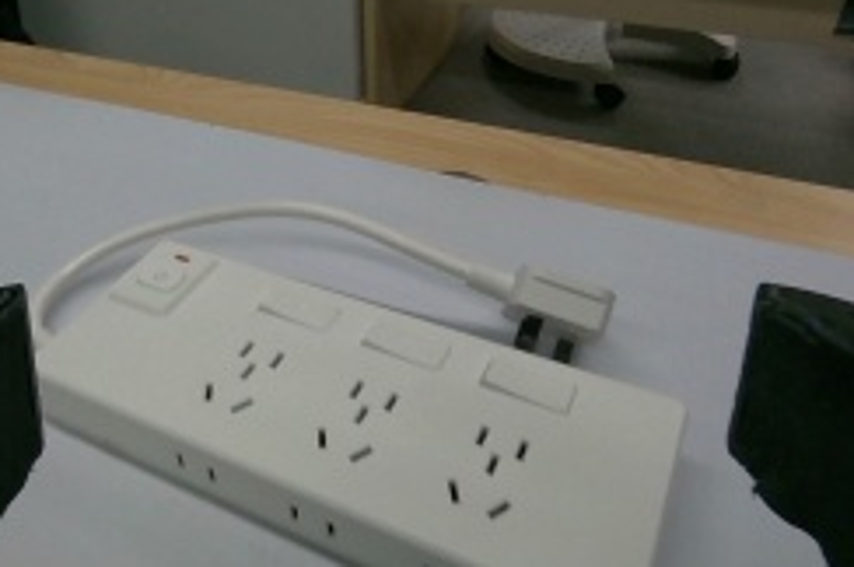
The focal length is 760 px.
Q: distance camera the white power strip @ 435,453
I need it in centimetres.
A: Roughly 23.4 centimetres.
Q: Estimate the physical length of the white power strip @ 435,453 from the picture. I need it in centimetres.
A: Roughly 21.0 centimetres.
